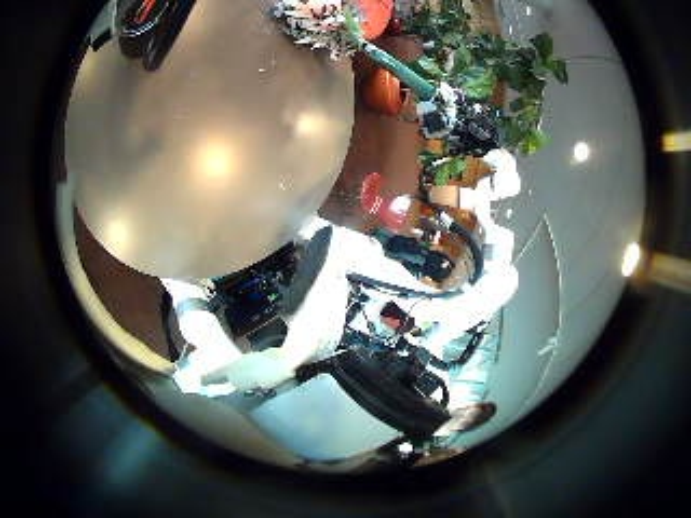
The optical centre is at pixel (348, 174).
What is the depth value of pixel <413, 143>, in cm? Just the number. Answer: 411.5
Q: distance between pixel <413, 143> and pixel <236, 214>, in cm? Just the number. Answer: 437.9
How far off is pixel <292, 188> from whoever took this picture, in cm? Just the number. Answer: 45.8
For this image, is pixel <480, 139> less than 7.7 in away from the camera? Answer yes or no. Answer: No
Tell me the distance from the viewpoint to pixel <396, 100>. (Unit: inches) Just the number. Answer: 67.3
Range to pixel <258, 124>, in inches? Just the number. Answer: 13.5
